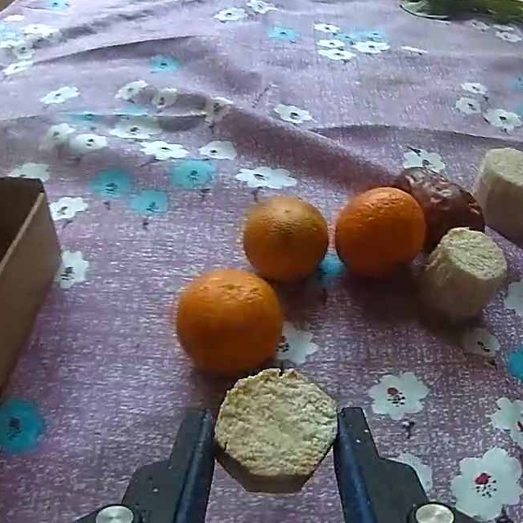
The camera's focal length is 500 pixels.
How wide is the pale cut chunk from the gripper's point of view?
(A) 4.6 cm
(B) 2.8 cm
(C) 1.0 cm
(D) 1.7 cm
B
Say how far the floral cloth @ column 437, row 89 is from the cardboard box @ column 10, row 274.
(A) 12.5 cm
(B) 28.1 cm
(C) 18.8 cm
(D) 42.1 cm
B
